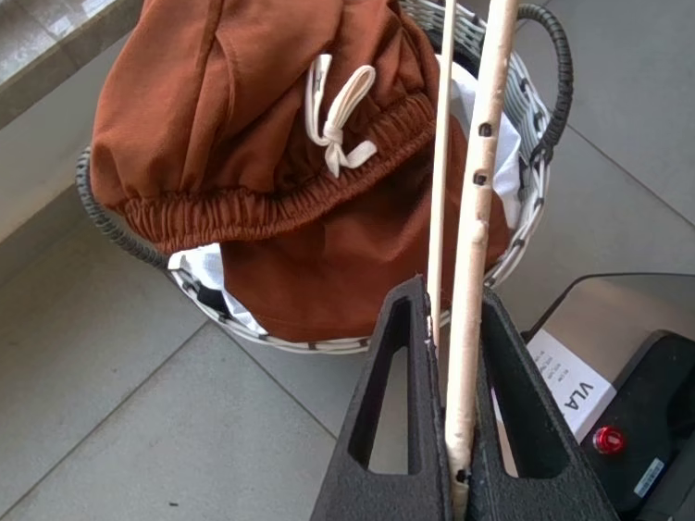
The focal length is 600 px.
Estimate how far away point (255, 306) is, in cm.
45.1
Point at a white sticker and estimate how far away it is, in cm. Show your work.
Position in the image: (581, 390)
Edges: (546, 332), (597, 418)
Span in the image = sqrt((597 - 546)^2 + (418 - 332)^2) = 100 px
Actual span ≈ 9.9 cm
Depth = focal length * actual span / span in the image = 600 * 9.9 / 100 = 59.4 cm
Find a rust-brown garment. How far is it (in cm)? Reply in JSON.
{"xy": [211, 173], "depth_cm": 40.9}
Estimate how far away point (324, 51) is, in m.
0.432
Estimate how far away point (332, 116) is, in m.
0.419
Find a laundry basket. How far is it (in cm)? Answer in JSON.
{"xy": [539, 122], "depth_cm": 56.4}
